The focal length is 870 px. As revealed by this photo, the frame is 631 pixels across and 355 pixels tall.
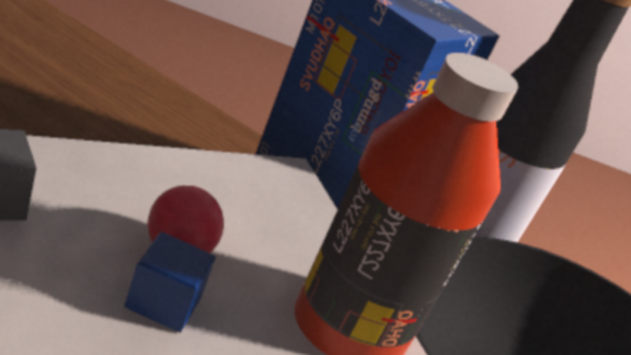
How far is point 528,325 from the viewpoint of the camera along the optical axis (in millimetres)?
574

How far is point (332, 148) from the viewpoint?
550 mm

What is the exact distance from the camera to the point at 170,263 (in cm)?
36.9

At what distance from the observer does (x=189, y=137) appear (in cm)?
66.2

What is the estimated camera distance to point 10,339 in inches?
13.27

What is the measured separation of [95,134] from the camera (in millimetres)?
620

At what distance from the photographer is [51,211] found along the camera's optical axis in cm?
41.3

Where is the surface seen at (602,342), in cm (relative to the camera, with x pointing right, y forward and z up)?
(18.0, 56.7, -10.5)

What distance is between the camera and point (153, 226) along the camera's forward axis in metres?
0.401

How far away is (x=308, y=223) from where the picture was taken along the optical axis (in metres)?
0.485
